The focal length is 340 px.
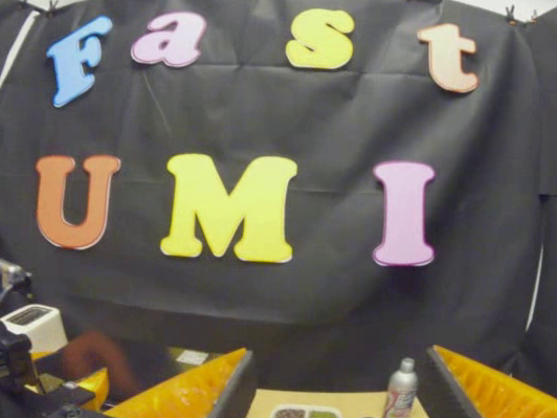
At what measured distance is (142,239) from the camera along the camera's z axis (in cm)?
80.9

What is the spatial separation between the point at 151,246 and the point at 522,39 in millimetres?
1403

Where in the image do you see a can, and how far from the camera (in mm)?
[401, 392], 553 mm

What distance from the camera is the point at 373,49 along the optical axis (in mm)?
841

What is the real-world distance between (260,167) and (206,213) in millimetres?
186

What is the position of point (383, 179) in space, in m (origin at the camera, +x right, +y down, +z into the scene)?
(0.257, -0.084, 0.795)

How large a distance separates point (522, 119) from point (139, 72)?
1131 mm

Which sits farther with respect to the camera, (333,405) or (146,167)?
(146,167)

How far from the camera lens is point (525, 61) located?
30.70 inches

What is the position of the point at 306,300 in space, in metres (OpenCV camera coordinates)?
(0.064, 0.253, 0.792)

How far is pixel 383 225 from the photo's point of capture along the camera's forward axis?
78.9cm

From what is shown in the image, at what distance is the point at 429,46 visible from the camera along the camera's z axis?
0.83 m

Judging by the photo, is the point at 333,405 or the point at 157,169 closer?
the point at 333,405

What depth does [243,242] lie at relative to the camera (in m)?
0.82

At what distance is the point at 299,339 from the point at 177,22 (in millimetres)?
1077

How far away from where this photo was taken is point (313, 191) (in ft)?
2.69

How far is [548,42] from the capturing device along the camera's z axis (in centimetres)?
67.7
